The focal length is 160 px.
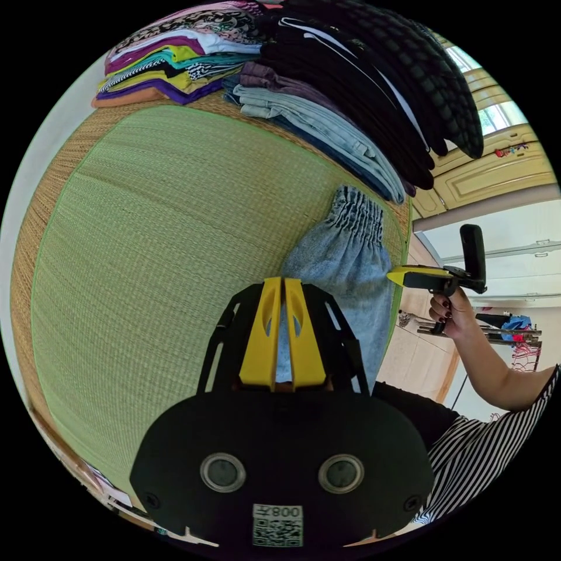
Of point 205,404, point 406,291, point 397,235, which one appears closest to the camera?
point 205,404

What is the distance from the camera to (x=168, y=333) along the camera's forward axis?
198 mm

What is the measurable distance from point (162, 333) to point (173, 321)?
1.09 inches

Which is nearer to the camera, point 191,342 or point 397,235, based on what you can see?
point 191,342

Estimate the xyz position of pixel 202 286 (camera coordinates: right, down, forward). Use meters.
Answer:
(-0.116, 0.001, 0.219)

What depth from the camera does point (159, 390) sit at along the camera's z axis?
0.602 feet

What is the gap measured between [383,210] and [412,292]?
1.520 m

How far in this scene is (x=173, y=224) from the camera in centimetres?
20.6

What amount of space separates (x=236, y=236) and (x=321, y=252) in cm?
12.9

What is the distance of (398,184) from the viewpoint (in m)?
0.299

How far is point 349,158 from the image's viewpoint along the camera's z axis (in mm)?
287

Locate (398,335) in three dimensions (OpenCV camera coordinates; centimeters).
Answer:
(118.6, 51.4, 142.7)

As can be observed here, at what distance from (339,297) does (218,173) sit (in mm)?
290

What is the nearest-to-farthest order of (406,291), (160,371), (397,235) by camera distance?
1. (160,371)
2. (397,235)
3. (406,291)

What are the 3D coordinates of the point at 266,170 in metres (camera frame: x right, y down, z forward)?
(-0.033, -0.211, 0.257)

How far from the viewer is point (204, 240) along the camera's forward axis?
0.222 m

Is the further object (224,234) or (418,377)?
(418,377)

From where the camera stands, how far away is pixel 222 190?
232 mm

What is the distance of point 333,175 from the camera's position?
303mm

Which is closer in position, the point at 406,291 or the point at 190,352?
the point at 190,352

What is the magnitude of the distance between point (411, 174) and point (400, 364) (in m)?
1.941

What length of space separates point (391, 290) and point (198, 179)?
16.34 inches

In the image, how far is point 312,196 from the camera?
0.282 m
